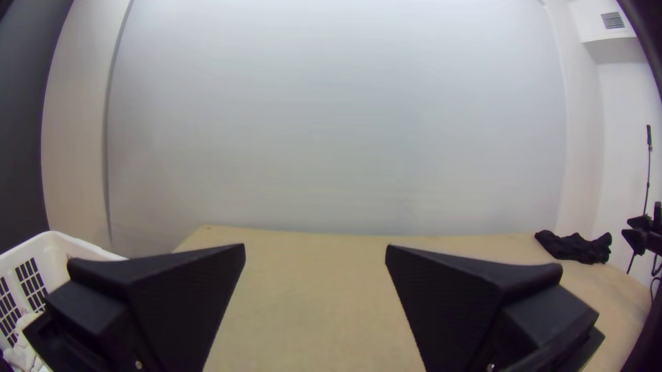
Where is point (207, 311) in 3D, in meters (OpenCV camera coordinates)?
(-0.038, 0.043, 0.071)

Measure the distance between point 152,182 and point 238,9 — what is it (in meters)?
0.515

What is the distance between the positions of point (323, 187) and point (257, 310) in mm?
380

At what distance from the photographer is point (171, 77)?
490 millimetres

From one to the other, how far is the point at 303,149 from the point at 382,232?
1.003ft

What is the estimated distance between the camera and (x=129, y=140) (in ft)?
1.695

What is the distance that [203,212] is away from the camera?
0.575m

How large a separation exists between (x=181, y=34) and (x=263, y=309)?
667 mm

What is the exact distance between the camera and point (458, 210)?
24.75 inches

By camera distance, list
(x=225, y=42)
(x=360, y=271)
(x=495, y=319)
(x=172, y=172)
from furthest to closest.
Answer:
(x=172, y=172), (x=225, y=42), (x=360, y=271), (x=495, y=319)

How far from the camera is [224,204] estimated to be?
57.4cm

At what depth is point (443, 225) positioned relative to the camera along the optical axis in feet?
2.083

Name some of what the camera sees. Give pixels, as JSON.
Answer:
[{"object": "dark shirt", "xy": [575, 247]}]

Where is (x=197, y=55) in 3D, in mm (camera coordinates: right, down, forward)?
(-297, -345, 483)

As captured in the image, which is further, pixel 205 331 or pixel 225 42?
pixel 225 42

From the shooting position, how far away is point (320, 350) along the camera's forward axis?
0.192 m

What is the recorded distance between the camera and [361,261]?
375 mm

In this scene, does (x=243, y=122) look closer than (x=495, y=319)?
No
